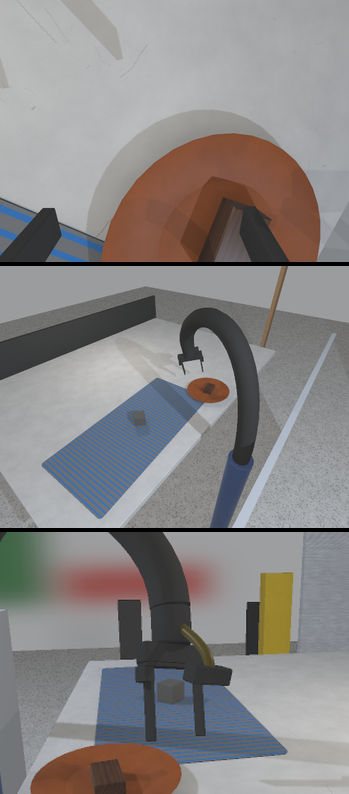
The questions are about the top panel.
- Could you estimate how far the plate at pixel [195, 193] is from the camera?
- 167 millimetres
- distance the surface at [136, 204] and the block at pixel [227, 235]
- 80 millimetres
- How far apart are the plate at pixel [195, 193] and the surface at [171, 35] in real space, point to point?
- 143 millimetres
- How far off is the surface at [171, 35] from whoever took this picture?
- 160 millimetres
